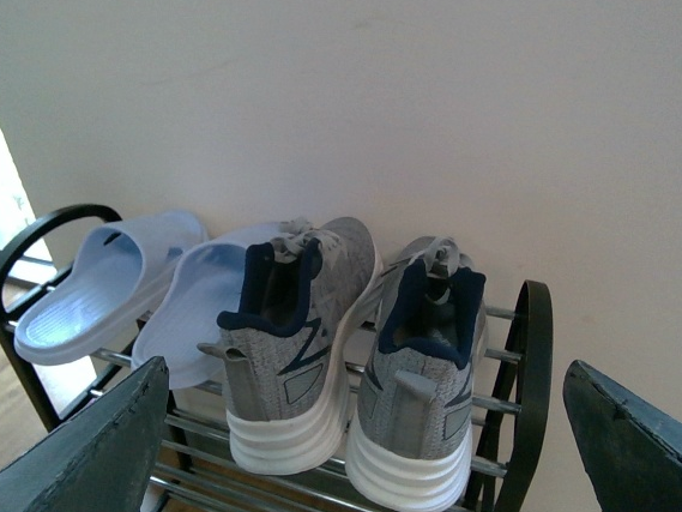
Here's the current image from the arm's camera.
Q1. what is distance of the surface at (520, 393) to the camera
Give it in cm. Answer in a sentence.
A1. Seen from the camera, the surface at (520, 393) lies at a depth of 29.0 centimetres.

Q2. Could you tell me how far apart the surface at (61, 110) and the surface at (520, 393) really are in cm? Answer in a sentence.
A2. A straight line from the surface at (61, 110) to the surface at (520, 393) would be 57.2 centimetres long.

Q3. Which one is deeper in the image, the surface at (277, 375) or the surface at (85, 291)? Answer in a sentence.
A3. Comparing the surface at (85, 291) with the surface at (277, 375), the object at greater depth is the surface at (85, 291).

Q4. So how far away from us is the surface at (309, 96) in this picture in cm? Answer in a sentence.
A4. Seen from the camera, the surface at (309, 96) lies at a depth of 46.0 centimetres.

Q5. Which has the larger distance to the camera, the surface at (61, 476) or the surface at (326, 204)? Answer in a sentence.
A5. Between the surface at (61, 476) and the surface at (326, 204), the more distant from the lens is the surface at (326, 204).

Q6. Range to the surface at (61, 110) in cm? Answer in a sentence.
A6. The camera is separated from the surface at (61, 110) by 55.3 centimetres.

